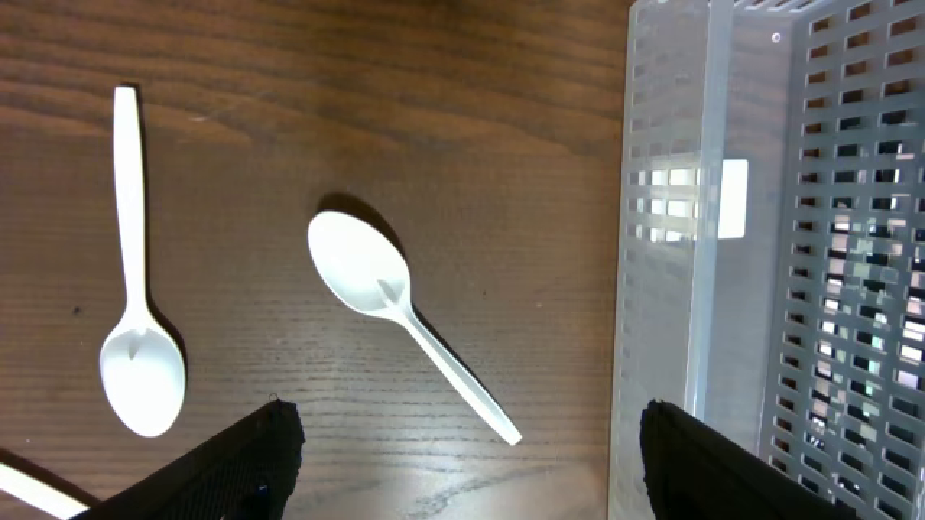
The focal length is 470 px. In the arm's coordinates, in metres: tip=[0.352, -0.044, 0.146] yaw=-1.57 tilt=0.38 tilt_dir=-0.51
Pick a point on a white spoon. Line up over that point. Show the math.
White spoon: at (406, 318)
Going straight down, the gripper lands at: (407, 290)
Offset right in the image ≈ 0.000 m
Offset up in the image ≈ -0.016 m
Image right, in the arm's axes = (cos(yaw), sin(yaw)) = (cos(-1.57), sin(-1.57)) = (0.001, -1.000)
Image up, in the arm's axes = (-sin(yaw), cos(yaw)) = (1.000, 0.001)
Move = offset right · image right + offset up · image up = 0.000 · (0.001, -1.000) + (-0.016) · (1.000, 0.001) = (-0.016, 0.000) m
New position = tip + move = (0.352, -0.044) + (-0.016, 0.000) = (0.336, -0.044) m
Distance to move = √((-0.016)² + 0.000²) = 0.016 m
Lined up before the move (within 0.02 m)? 0.016 < 0.02, so yes
